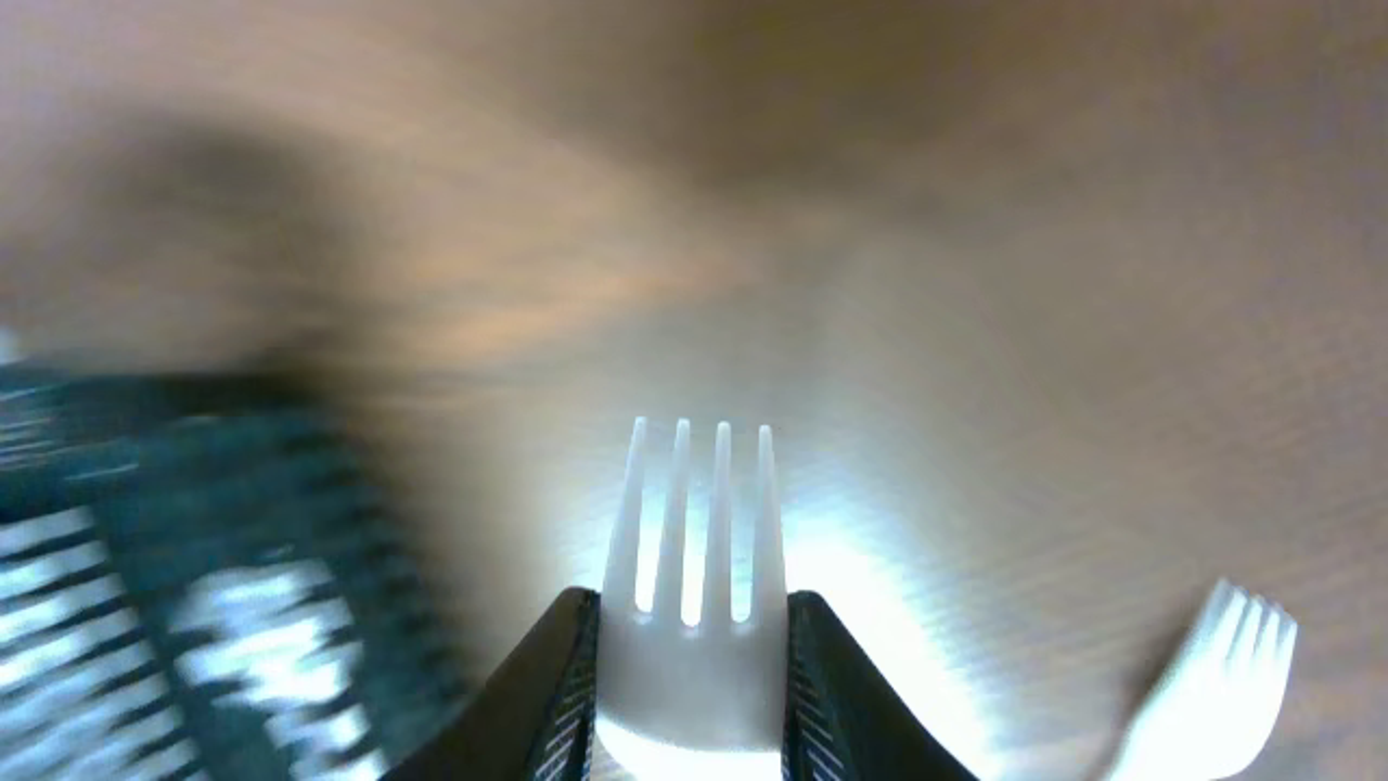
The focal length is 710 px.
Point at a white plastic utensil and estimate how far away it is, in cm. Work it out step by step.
Location: (1206, 714)
Edges: (1163, 674), (1268, 739)
Size in the image = √((1268 - 1163)² + (739 - 674)²) = 123 px
True size ≈ 3.4 cm
Distance from the camera = focal length × true size / size in the image = 710 × 3.4 / 123 = 19.6 cm
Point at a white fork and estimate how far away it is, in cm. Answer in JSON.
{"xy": [690, 680], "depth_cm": 9.6}
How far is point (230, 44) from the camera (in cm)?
21.6
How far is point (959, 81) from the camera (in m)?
0.187
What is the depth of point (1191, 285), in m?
0.186
